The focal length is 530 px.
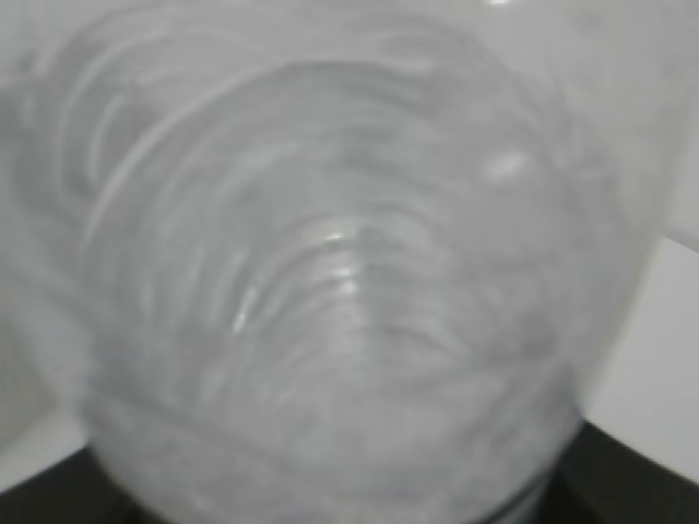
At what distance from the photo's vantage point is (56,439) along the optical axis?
0.230 meters

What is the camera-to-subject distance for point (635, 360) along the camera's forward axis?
0.351m

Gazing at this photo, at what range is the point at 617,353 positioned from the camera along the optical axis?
352 millimetres

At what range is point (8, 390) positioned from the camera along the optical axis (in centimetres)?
23.8

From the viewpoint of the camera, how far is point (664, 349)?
1.197ft

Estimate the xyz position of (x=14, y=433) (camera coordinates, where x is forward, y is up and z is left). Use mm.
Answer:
(227, -81, 142)

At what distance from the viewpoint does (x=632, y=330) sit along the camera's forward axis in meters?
0.368

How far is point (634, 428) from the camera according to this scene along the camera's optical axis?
315 millimetres

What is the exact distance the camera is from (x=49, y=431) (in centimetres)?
23.1

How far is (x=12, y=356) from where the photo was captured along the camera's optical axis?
0.248m
